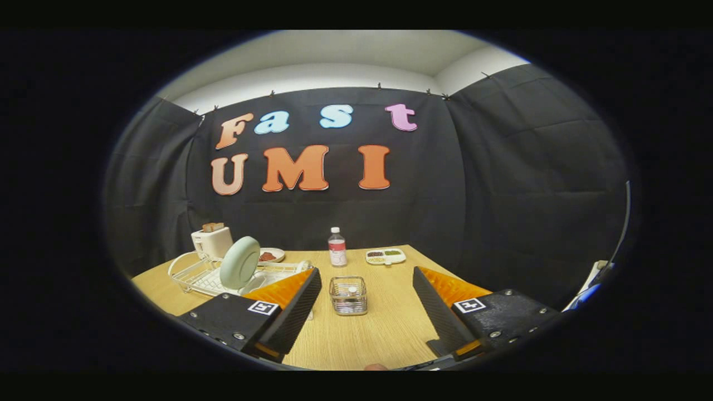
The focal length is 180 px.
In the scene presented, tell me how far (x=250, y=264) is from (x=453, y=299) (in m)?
0.463

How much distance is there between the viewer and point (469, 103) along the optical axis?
2.547 ft

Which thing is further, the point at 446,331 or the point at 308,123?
the point at 308,123

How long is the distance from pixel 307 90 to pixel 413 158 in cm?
77.0

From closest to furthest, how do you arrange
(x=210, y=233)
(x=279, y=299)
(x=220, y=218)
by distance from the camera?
1. (x=279, y=299)
2. (x=210, y=233)
3. (x=220, y=218)

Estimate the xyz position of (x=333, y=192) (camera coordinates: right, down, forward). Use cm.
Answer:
(-12.3, -8.0, 84.7)

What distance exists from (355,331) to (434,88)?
1.650 m

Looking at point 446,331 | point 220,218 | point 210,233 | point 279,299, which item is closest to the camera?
point 446,331

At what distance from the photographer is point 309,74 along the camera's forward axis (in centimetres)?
94.2

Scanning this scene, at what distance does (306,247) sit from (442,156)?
2.952 ft

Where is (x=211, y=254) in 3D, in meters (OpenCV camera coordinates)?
(-0.633, 0.229, 0.558)

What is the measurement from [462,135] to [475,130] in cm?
10.4

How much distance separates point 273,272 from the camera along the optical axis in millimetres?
545

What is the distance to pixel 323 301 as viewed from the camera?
416mm

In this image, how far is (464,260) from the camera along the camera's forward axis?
0.920 metres

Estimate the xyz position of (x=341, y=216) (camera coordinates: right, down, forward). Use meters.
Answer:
(-0.090, 0.049, 0.853)

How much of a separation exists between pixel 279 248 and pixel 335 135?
70.1 centimetres

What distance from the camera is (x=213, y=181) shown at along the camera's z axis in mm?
772

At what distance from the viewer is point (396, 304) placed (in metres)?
0.393

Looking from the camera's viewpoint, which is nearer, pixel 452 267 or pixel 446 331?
pixel 446 331

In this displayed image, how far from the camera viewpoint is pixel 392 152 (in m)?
0.878

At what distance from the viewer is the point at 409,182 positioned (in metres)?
0.888
